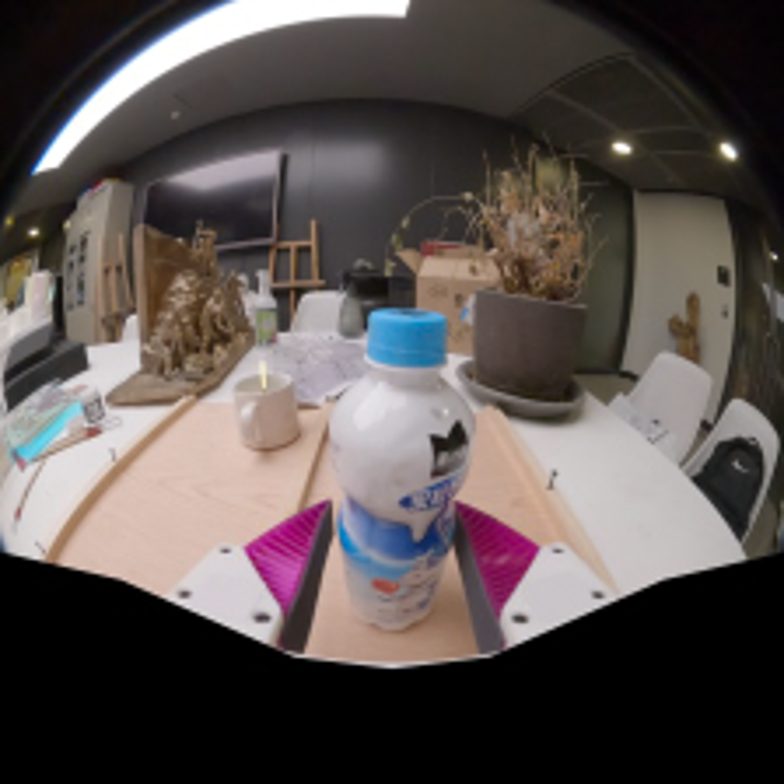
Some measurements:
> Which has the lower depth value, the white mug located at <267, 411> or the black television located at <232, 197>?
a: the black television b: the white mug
b
